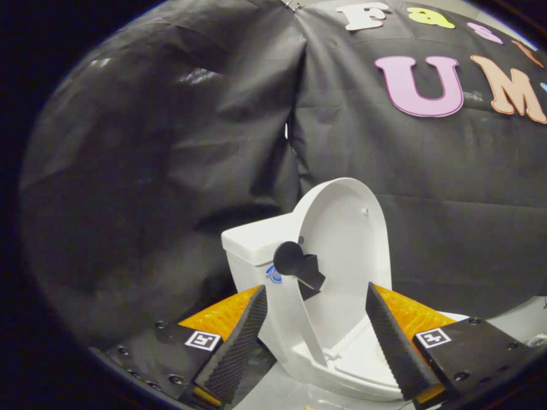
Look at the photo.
Estimate how far from the lens the small square black-and-white tag at 203,340 is.
6.6 cm or so.
Report the point-to-point distance between the spot at 169,125 and the small square black-and-white tag at 203,340.
Just about 43.1 cm.
what is distance of the spot at 353,267 to the camera
The camera is 37.8 cm from the spot at 353,267.
Report the depth value at the spot at 346,142.
Its depth is about 60.9 cm.
whats closer to the camera the spot at 169,125 or the spot at 242,146
The spot at 169,125, by the look of it.
The spot at 342,104 closer than 50 cm to the lens?
No.
I'd like the distance from the camera to the spot at 432,134.
I'd estimate 43.2 cm.
Let me know the depth of the spot at 206,81.
39.9 cm.
